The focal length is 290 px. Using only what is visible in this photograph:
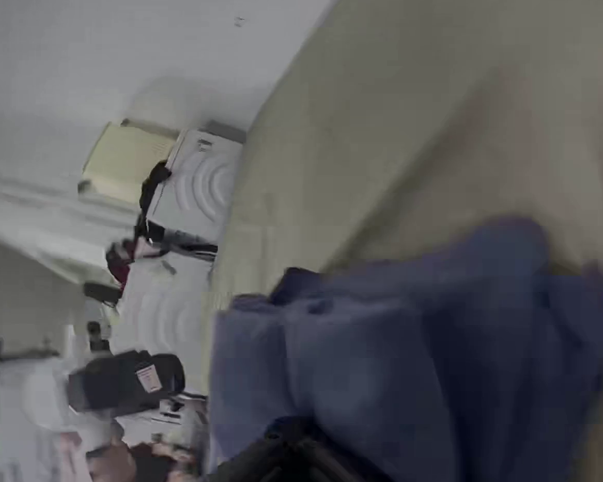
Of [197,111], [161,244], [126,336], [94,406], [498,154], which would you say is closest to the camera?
[498,154]

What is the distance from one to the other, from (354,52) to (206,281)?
107.3cm

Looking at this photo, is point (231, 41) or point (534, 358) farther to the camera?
point (231, 41)

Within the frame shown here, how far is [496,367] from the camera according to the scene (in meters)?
0.07

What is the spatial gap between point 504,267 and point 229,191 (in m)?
1.36

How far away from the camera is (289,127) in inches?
17.91

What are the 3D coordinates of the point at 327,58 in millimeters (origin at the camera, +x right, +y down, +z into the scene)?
(37, -270, 384)

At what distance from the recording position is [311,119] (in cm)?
34.4

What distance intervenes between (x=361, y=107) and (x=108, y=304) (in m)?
1.29

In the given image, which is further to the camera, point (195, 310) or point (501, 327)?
point (195, 310)

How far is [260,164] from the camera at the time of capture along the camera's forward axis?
2.015 ft

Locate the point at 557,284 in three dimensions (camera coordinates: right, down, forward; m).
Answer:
(0.071, 0.008, 0.061)

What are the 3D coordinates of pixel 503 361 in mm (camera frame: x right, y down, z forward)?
(58, 32, 65)

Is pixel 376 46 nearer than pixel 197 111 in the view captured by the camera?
Yes

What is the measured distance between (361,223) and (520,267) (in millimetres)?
106

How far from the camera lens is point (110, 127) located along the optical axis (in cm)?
140.0

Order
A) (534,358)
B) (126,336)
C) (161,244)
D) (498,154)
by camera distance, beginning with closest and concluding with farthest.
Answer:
(534,358), (498,154), (126,336), (161,244)

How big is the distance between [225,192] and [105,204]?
1.23 m

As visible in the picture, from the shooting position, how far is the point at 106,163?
134.9 centimetres

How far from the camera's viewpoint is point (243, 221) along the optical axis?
613 millimetres

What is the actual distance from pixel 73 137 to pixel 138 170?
32.92 inches

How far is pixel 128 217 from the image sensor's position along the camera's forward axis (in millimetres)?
1936

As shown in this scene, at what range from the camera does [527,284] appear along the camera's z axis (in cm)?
6.8
